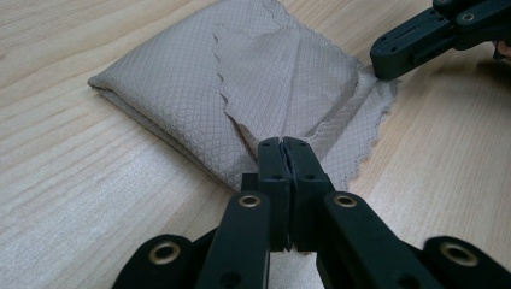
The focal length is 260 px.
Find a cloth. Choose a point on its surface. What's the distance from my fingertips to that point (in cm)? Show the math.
Where the fingertips would meet: pixel (277, 162), depth ≈ 11.4 cm
Cloth: pixel (236, 81), depth ≈ 12.6 cm
Ahead = object depth - fingertip depth = 12.6 - 11.4 = 1.2 cm
Right of the fingertips ≈ -1.9 cm
Down from the fingertips ≈ -3.8 cm
Distance = sqrt(ahead^2 + right^2 + down^2) = sqrt(1.2^2 + (-1.9)^2 + (-3.8)^2) = 4.4 cm
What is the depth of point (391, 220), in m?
0.128
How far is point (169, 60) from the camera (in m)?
0.113
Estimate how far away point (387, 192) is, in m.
0.135
